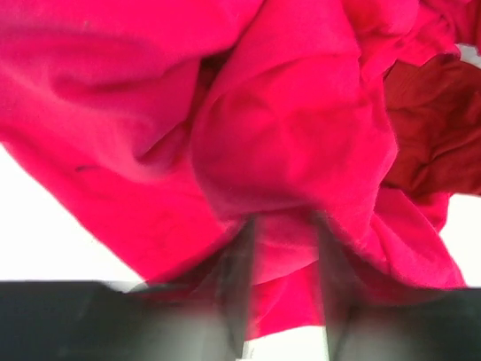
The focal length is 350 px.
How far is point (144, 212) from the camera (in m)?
0.212
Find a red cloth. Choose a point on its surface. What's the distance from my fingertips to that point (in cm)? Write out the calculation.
Where the fingertips would meet: pixel (284, 222), depth ≈ 14.9 cm
Red cloth: pixel (180, 101), depth ≈ 12.0 cm
Forward = object depth - fingertip depth = 12.0 - 14.9 = -2.9 cm
Right of the fingertips ≈ -3.6 cm
Down from the fingertips ≈ -4.5 cm
Distance = √(forward² + right² + down²) = √((-2.9)² + (-3.6)² + (-4.5)²) = 6.5 cm
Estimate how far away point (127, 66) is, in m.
0.110
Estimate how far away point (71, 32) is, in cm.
10.5
